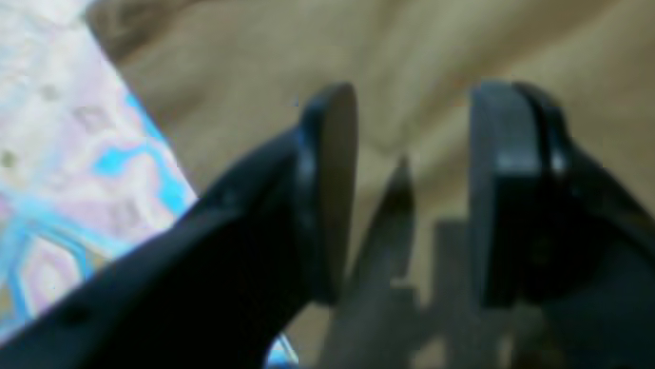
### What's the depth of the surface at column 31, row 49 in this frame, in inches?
The depth is 10.2 inches.

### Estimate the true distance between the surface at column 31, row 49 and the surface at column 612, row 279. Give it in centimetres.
Straight line: 26.6 centimetres.

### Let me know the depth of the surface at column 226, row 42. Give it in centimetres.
Looks like 23.1 centimetres.

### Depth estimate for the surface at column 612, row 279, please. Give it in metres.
Roughly 0.071 metres from the viewpoint.

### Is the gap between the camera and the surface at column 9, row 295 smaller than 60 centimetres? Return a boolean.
true

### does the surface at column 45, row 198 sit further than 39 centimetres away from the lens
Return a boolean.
false

